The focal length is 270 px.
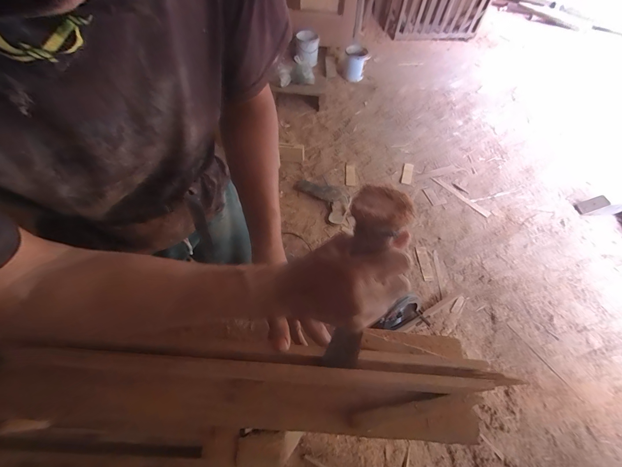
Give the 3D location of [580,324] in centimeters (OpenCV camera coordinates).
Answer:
(121.4, 40.6, 120.6)

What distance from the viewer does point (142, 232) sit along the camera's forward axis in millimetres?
448

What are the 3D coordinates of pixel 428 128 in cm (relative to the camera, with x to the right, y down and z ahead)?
(83.0, -74.2, 189.2)

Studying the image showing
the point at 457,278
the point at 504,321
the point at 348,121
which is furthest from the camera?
the point at 348,121

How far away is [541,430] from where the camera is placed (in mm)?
1012

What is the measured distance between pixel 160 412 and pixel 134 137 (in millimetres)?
405

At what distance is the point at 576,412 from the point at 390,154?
1.484 meters

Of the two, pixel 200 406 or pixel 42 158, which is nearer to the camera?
pixel 42 158

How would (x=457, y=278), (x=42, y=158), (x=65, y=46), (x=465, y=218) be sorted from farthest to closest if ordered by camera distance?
(x=465, y=218) → (x=457, y=278) → (x=42, y=158) → (x=65, y=46)

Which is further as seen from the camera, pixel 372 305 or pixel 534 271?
pixel 534 271

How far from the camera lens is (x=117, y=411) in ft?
1.330

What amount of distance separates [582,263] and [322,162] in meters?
1.462

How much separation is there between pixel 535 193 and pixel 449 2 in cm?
163.7

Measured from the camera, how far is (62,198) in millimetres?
261

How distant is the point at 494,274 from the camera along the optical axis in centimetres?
134.3

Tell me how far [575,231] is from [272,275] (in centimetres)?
191.8

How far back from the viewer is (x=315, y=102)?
1.818 meters

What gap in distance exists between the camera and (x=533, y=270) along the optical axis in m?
1.381

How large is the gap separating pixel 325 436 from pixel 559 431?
899mm

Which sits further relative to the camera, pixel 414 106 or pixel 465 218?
pixel 414 106

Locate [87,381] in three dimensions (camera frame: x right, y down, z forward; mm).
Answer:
(-341, 225, 409)

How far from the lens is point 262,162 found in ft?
1.266

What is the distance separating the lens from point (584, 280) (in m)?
1.308
